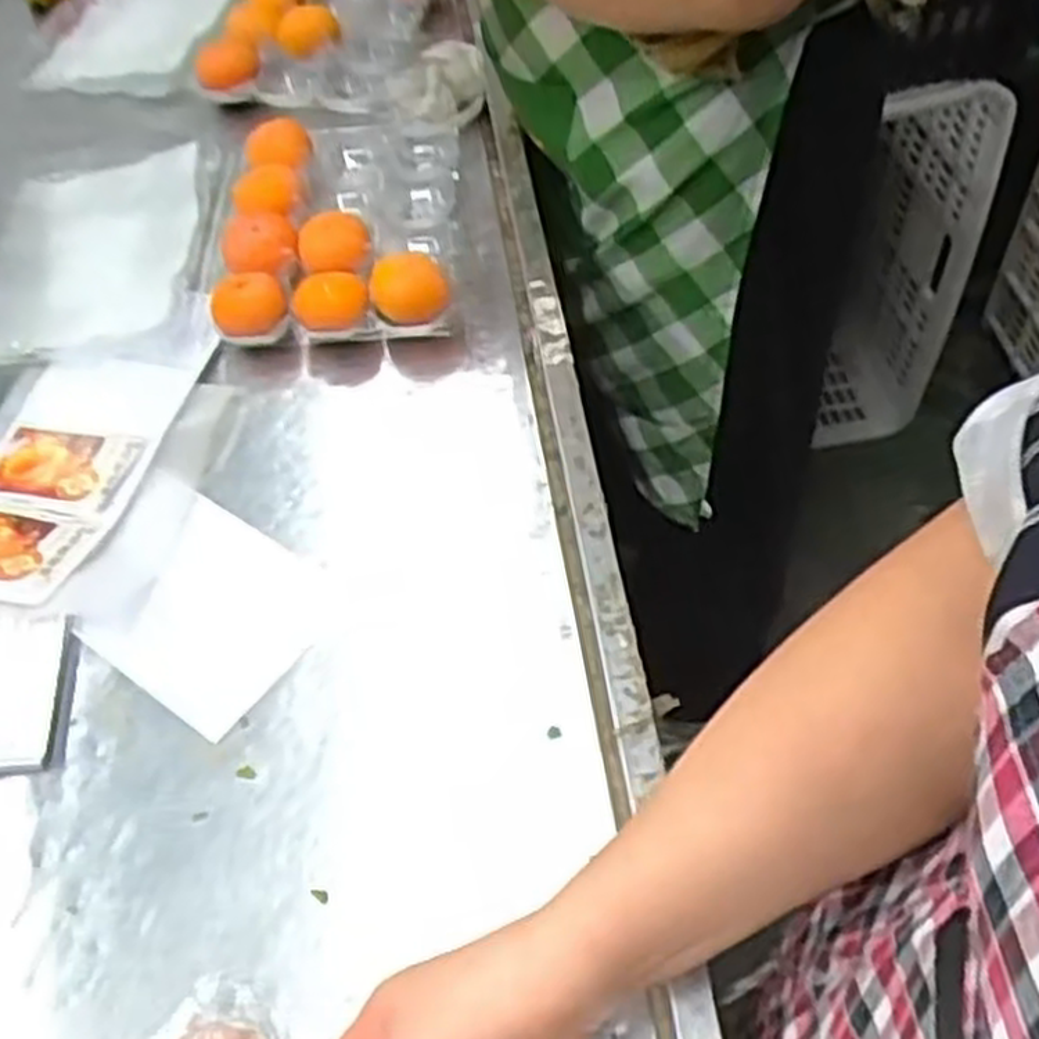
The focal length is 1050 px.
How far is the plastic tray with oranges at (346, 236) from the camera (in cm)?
74.6
